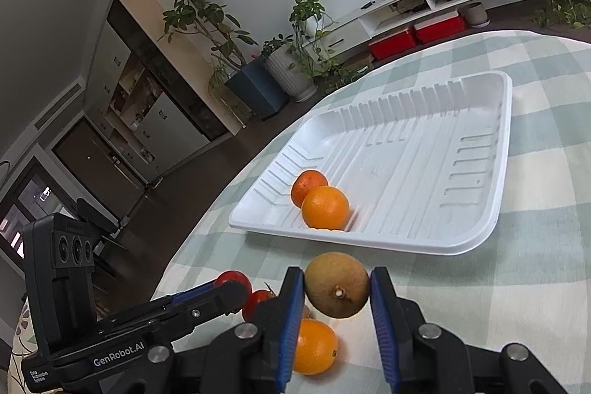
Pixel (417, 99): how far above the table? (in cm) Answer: 1.6 cm
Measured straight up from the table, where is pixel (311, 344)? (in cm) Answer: 2.6 cm
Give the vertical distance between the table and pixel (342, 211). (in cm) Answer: 2.1 cm
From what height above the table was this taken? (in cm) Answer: 15.3 cm
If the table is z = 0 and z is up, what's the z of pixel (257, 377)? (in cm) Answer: 9.9 cm
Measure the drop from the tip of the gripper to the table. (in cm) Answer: 5.9 cm
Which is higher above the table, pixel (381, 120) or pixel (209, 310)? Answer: Pixel (209, 310)
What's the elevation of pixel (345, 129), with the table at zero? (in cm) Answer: 0.0 cm
